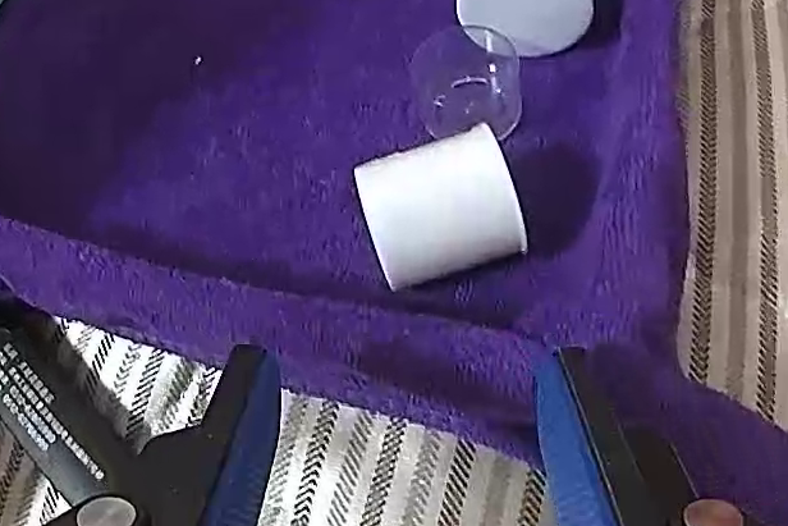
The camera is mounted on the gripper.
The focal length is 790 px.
In a mirrored copy of this image, which would be further left, the black label tag seen at (36, 406) or the white cylinder seen at (441, 204)?
A) the black label tag
B) the white cylinder
B
If a strip of tape covers one side edge of the picture far enough to hide the white cylinder seen at (441, 204) but not the black label tag seen at (36, 406), which edge is it on: right or left?
A) left
B) right
B
Scanning this photo from top to bottom, which of the white cylinder seen at (441, 204) or the black label tag seen at (36, 406) do you reach last?
A) the white cylinder
B) the black label tag
B
